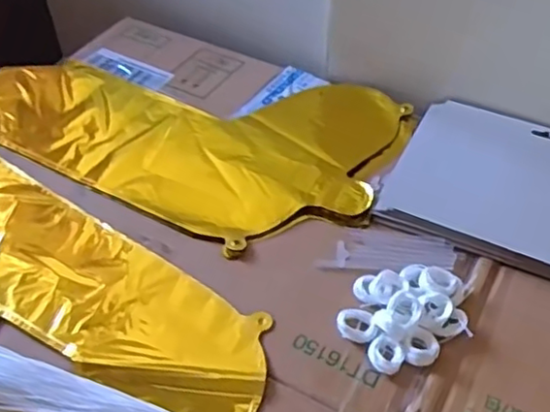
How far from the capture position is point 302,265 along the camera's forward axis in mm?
512

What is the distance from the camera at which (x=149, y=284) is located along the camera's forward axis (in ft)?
1.638

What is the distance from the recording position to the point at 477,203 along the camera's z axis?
0.550 meters

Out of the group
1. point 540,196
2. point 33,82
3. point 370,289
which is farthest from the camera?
point 33,82

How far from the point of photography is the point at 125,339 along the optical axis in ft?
1.538

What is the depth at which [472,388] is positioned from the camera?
440mm

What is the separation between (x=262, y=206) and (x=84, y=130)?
7.95 inches

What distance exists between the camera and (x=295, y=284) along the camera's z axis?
50.1 centimetres

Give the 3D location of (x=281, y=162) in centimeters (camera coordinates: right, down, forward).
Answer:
(0.6, -3.9, 59.1)

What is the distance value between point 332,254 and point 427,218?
88 millimetres

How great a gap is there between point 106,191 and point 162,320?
15.0 centimetres

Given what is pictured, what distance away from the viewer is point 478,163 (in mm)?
582

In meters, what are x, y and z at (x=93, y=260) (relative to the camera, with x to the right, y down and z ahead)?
(-0.142, 0.043, 0.514)

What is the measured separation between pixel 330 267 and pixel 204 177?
0.470 ft

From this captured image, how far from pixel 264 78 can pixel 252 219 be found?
0.213 metres

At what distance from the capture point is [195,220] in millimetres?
541

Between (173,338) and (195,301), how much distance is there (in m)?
0.033

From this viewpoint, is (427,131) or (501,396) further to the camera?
(427,131)

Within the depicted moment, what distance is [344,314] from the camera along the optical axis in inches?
18.45

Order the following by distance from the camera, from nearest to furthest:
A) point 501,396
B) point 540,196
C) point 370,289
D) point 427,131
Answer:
point 501,396 → point 370,289 → point 540,196 → point 427,131

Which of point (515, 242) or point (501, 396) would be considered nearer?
point (501, 396)

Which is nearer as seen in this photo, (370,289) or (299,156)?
(370,289)

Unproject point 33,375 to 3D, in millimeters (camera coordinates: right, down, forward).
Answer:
(-158, 111, 431)
